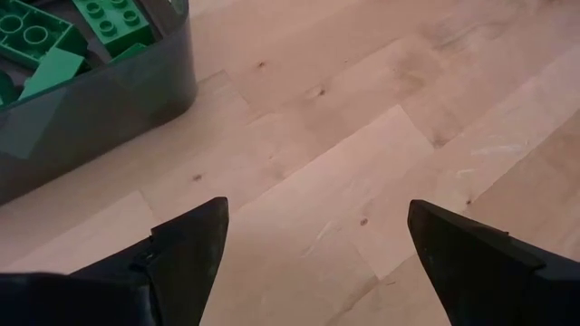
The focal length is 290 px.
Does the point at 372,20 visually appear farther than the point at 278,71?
Yes

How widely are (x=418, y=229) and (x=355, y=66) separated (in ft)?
0.57

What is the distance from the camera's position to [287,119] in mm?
219

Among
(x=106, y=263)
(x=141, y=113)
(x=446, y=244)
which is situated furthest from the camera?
(x=141, y=113)

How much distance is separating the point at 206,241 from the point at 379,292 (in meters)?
0.15

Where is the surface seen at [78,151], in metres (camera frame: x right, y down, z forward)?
(-0.128, -0.009, 0.174)

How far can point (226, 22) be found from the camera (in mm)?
233

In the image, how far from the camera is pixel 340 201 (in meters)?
0.21

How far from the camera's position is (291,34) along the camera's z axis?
0.783 ft

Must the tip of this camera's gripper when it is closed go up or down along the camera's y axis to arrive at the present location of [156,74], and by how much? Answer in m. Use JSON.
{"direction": "up", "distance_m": 0.066}

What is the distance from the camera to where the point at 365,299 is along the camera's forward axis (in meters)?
0.19

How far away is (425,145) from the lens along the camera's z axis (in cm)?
22.9

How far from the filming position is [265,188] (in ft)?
0.67

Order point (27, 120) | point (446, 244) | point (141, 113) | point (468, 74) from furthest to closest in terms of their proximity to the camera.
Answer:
point (468, 74) → point (141, 113) → point (27, 120) → point (446, 244)

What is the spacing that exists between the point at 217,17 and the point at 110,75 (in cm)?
13.1

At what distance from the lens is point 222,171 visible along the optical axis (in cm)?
20.2

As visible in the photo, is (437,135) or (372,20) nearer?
(437,135)

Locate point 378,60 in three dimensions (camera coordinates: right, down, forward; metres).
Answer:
(0.072, -0.089, 0.244)

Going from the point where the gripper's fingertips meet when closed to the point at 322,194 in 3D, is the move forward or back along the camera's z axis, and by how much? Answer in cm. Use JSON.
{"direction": "forward", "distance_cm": 9.8}

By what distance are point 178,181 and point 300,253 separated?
9.4 cm

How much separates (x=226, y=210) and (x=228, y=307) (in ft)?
0.34

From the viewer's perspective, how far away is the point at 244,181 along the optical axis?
0.20 meters

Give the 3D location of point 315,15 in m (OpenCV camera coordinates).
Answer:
(0.020, -0.127, 0.247)

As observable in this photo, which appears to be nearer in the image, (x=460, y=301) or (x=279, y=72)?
(x=460, y=301)

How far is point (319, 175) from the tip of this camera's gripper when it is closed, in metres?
0.10

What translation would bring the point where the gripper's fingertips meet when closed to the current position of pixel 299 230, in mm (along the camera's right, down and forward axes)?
(-5, 24, 89)

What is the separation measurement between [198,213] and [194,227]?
12 mm
